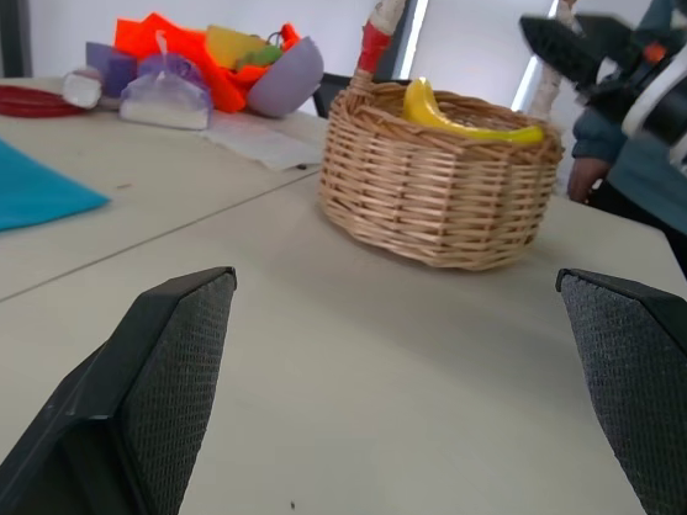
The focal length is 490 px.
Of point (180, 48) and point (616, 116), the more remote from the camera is point (180, 48).
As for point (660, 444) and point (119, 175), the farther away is point (119, 175).
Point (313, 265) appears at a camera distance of 33cm.
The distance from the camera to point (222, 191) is 42cm.
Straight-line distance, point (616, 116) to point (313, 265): 24cm.
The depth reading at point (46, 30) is 81cm.
